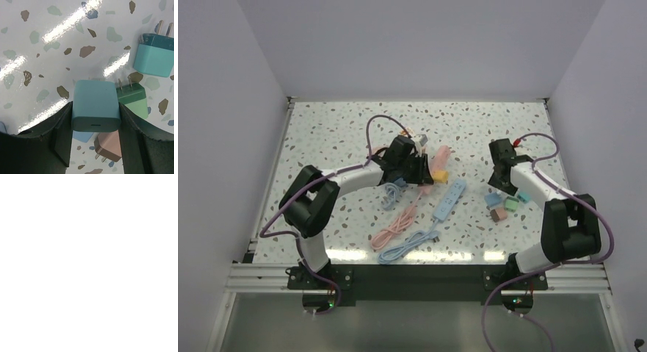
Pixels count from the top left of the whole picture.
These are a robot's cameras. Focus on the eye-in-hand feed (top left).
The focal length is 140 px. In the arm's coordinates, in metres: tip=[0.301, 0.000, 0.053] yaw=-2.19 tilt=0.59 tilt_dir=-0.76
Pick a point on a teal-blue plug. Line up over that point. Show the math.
Teal-blue plug: at (95, 105)
Spot straight below the gripper: (96, 106)
Gap right in the image: about -0.003 m
Gap up in the image: about 0.010 m
Image right, in the arm's axes = (cos(yaw), sin(yaw)) = (cos(-2.19), sin(-2.19)) = (-0.580, -0.814)
Image up, in the arm's axes = (-sin(yaw), cos(yaw)) = (0.814, -0.580)
Move = gap right * image right + gap up * image up = -0.003 * (-0.580, -0.814) + 0.010 * (0.814, -0.580) = (0.010, -0.003) m
Target = tip + move = (0.301, 0.000) + (0.010, -0.003) = (0.311, -0.003) m
Distance to move = sqrt(0.010^2 + (-0.003)^2) = 0.010 m
Lined up already (within 0.02 m)? 0.010 < 0.02, so yes
